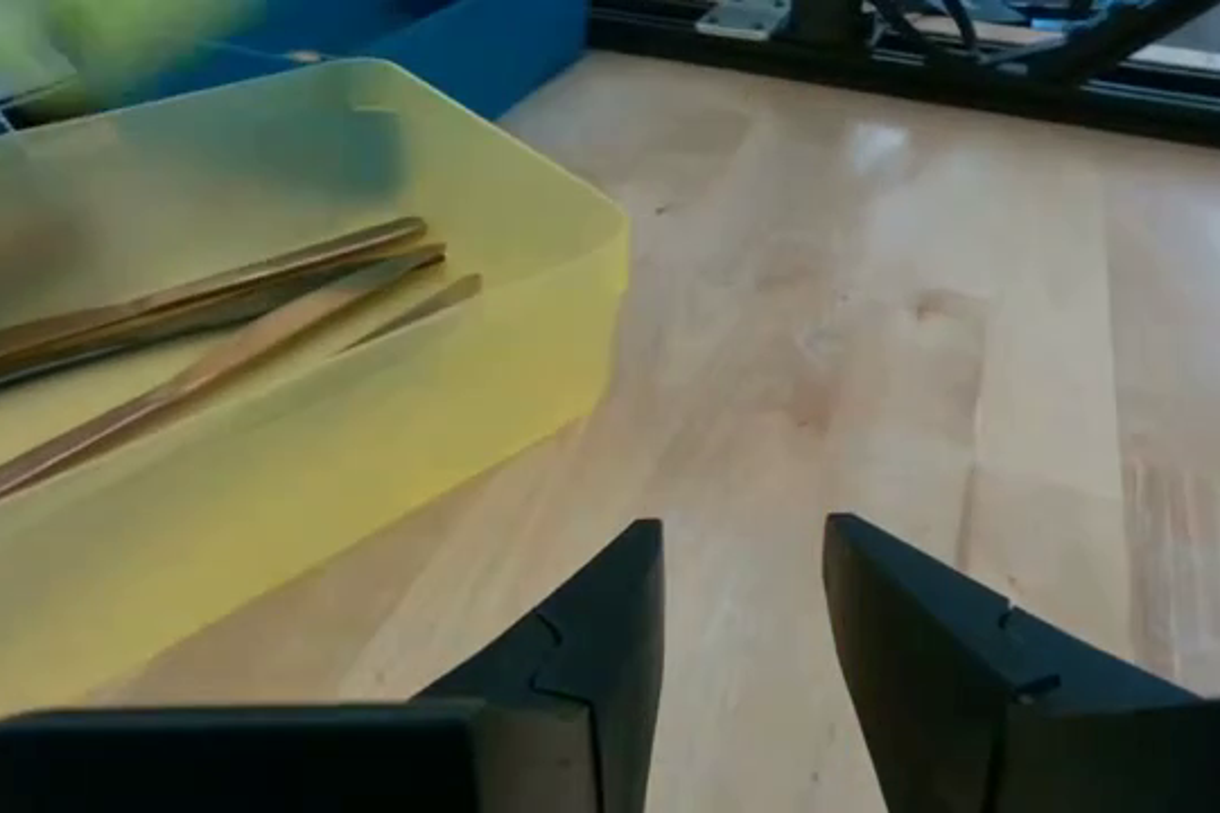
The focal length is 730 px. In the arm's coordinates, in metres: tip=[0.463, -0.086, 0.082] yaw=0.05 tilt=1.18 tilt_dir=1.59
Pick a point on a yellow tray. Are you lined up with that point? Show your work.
Yellow tray: at (281, 430)
Going straight down, the gripper lands at: (688, 772)
Gap right in the image ≈ -0.098 m
Gap up in the image ≈ 0.055 m
Image right, in the arm's axes = (cos(yaw), sin(yaw)) = (cos(0.05), sin(0.05)) = (0.999, 0.050)
Image up, in the arm's axes = (-sin(yaw), cos(yaw)) = (-0.050, 0.999)
Move = gap right * image right + gap up * image up = -0.098 * (0.999, 0.050) + 0.055 * (-0.050, 0.999) = (-0.101, 0.050) m
Target = tip + move = (0.463, -0.086) + (-0.101, 0.050) = (0.362, -0.036) m
Distance to move = sqrt((-0.101)^2 + 0.050^2) = 0.113 m
Lined up (within 0.02 m)? 0.113 >= 0.02, so no
